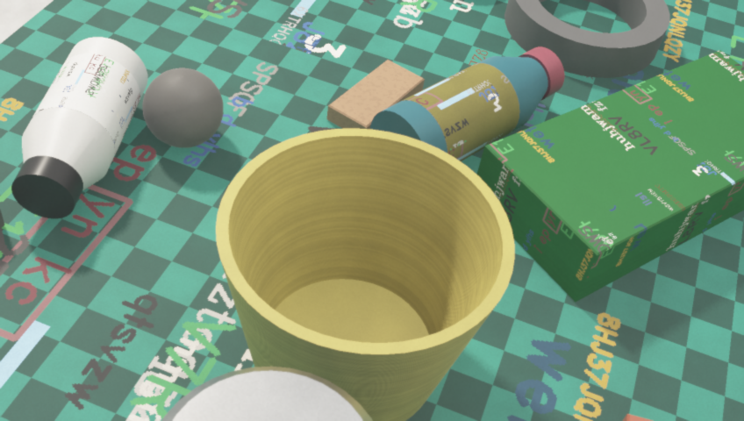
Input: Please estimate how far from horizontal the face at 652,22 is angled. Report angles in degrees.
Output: 0
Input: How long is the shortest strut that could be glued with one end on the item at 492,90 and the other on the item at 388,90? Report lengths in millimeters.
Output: 11
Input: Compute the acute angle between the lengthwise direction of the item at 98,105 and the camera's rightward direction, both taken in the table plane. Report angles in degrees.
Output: 84
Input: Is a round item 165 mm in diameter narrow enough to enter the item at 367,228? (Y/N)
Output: N.
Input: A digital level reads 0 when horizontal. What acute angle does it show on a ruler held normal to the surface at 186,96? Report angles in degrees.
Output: 55
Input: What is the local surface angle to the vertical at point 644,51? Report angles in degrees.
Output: 0
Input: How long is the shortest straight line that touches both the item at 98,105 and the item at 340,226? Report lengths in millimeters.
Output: 99
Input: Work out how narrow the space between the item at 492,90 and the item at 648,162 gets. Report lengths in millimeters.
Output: 12
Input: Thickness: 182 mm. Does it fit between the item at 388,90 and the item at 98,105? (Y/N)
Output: N.
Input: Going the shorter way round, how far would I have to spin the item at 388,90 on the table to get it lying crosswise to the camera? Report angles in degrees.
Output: 54
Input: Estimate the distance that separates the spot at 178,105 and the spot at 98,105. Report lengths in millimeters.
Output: 39
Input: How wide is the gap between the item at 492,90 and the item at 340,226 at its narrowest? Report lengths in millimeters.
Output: 59
